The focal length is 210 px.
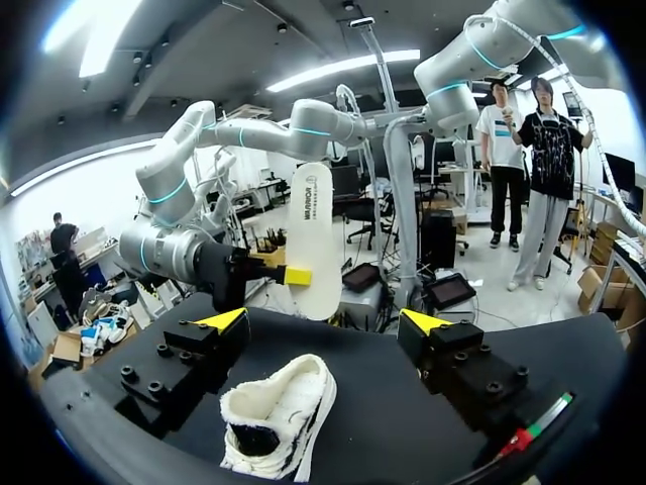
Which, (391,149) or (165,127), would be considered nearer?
(391,149)

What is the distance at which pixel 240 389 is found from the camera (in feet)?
0.55

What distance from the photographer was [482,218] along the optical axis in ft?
8.58

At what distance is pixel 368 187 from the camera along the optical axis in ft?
4.89

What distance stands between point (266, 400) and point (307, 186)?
317 millimetres

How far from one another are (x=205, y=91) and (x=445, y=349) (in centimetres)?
524.3

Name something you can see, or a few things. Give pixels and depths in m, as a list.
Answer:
- insole [311,244]: 0.320 m
- shoe [278,414]: 0.213 m

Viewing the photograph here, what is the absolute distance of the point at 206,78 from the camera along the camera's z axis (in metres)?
2.77

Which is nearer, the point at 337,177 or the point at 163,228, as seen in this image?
the point at 163,228

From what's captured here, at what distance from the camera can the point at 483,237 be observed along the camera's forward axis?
2.16m

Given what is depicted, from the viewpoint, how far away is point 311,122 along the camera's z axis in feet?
1.71

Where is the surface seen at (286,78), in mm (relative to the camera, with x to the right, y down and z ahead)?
(-627, -2557, 2702)

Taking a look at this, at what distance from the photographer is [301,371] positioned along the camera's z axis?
0.892 feet

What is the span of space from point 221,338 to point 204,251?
27.7 centimetres

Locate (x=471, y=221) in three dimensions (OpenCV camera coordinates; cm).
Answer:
(219.8, -23.0, 265.0)

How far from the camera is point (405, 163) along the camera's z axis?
2.868 feet

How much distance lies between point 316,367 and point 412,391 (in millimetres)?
144

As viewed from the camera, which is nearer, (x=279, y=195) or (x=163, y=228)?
(x=163, y=228)
